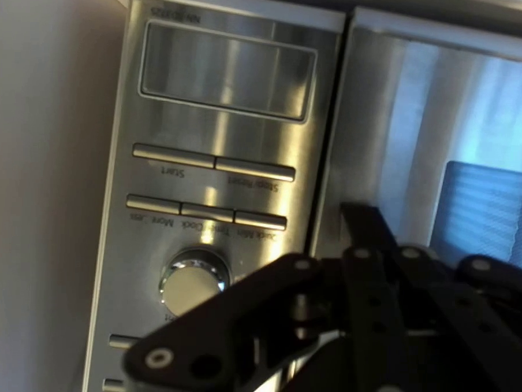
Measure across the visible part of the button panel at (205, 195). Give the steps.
Actual size ≈ 8.3 cm
Edge pixels: (107, 184), (311, 208)
Size in the image = sqrt((311 - 107)^2 + (208 - 184)^2) = 205 px
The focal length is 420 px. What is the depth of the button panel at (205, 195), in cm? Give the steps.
Depth = focal length * actual size / size in the image = 420 * 8.3 / 205 = 17.0 cm
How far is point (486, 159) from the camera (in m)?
0.179
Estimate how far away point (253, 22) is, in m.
0.166
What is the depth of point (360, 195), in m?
0.175
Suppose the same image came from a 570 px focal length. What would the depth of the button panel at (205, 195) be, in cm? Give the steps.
Depth = focal length * actual size / size in the image = 570 * 8.3 / 205 = 23.1 cm
